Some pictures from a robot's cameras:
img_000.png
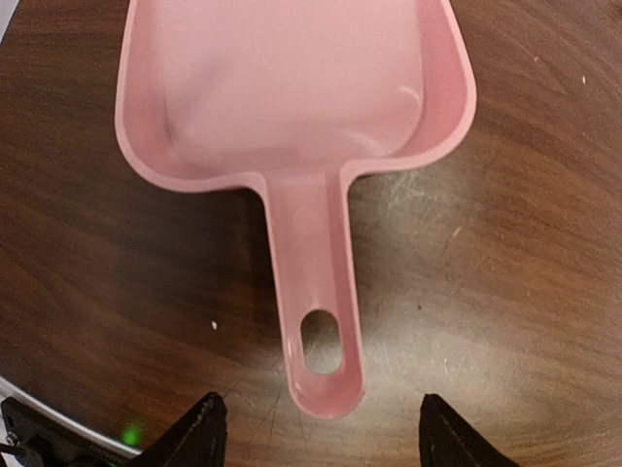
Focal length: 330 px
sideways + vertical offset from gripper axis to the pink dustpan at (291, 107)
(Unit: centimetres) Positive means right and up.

[-1.4, 8.5]

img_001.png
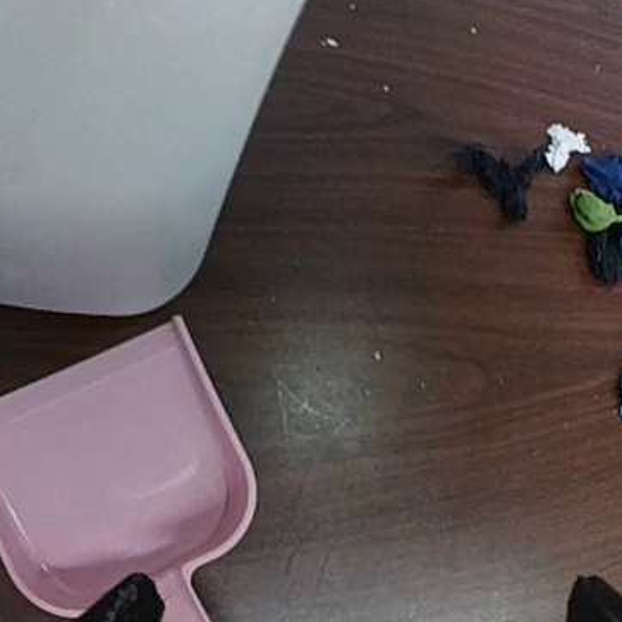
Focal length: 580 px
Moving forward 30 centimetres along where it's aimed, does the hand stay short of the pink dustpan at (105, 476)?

No

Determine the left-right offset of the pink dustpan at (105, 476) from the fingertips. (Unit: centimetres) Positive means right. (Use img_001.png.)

-13.8

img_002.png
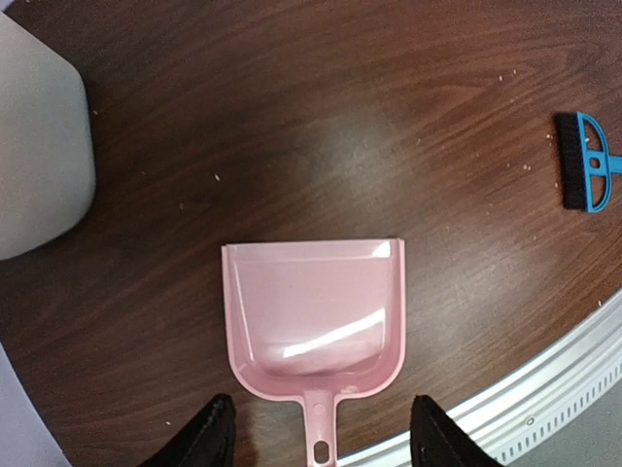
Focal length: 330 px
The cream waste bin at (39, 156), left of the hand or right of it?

left

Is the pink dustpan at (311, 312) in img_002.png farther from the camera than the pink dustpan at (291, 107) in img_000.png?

Yes

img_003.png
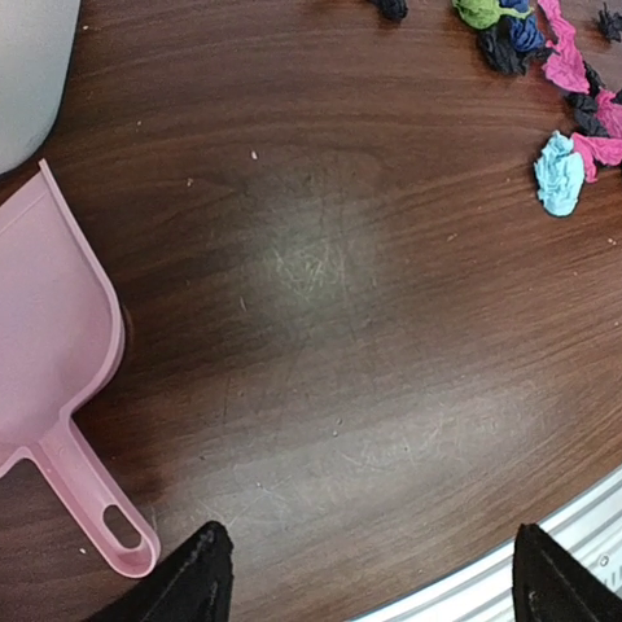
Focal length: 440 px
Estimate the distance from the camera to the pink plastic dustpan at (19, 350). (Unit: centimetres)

18.3

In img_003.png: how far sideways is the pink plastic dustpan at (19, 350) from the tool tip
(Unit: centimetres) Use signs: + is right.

-18.8

